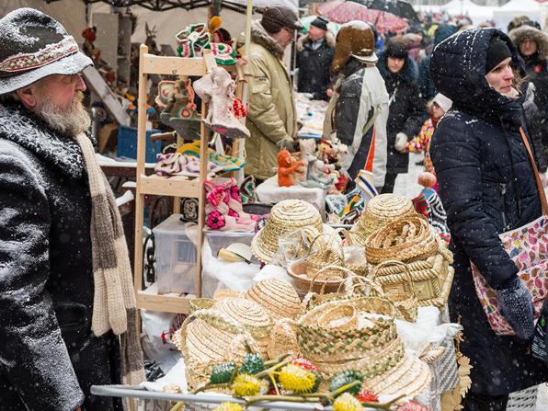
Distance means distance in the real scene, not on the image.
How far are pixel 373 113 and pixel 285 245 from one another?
3.91 meters

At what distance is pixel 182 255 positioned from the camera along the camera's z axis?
4.41m

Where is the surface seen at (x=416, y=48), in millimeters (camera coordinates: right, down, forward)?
(2853, -3138, 15922)

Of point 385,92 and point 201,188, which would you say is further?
point 385,92

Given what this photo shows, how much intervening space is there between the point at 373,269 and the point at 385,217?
0.41 m

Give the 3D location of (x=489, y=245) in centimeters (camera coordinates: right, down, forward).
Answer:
(98, 18, 366)

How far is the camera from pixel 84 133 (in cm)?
297

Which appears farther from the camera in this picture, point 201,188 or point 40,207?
point 201,188

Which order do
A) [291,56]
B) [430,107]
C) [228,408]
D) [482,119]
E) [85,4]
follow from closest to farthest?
[228,408], [482,119], [430,107], [85,4], [291,56]

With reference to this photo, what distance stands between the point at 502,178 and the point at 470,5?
36.3 m

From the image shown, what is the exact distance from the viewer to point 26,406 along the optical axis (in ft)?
8.74

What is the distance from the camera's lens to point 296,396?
2.22 m

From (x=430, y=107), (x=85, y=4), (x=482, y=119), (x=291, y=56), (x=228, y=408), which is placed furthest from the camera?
(x=291, y=56)

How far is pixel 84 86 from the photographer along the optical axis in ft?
9.52

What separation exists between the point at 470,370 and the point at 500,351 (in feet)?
0.76

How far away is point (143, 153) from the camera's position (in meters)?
4.27

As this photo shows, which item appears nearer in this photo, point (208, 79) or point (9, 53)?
point (9, 53)

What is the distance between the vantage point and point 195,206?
4.54 meters

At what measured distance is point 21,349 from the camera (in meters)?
2.54

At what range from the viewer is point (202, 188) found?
4.17 m

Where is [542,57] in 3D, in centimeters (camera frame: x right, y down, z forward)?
(280, -154, 831)

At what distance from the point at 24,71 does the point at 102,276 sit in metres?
0.76

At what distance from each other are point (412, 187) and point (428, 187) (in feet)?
25.7
